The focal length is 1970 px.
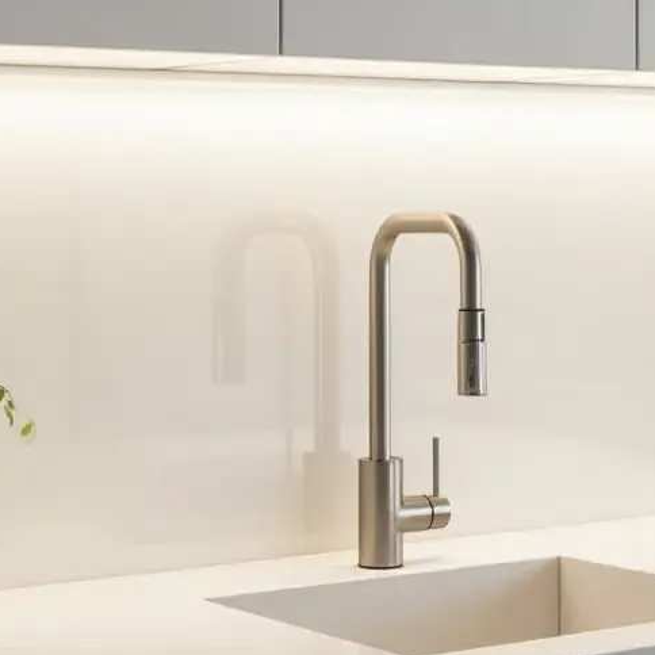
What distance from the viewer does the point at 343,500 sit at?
2486 millimetres

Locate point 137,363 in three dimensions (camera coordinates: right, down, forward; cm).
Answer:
(-22, 4, 232)

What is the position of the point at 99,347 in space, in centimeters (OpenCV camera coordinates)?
(-26, 2, 229)

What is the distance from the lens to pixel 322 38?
6.65 feet

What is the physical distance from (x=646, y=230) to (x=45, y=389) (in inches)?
36.1

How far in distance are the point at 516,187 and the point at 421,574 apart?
56 cm

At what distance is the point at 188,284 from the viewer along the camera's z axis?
7.71 feet

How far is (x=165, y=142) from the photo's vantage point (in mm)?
2319

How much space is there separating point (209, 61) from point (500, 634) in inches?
31.7

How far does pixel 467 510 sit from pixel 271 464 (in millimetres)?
303

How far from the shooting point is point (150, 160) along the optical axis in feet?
7.58

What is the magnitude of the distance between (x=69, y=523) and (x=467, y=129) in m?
0.73

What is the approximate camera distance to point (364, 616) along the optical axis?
231 centimetres

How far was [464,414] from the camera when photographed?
257 centimetres

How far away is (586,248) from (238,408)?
568mm

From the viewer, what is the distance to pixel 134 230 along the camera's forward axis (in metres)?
2.31

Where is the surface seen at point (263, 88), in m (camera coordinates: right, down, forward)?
(-0.08, -0.29, 2.39)

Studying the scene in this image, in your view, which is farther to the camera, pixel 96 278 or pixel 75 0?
pixel 96 278

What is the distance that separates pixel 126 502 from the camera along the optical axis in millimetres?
2317

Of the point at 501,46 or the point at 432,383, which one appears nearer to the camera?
the point at 501,46

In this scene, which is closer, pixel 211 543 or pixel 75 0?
pixel 75 0
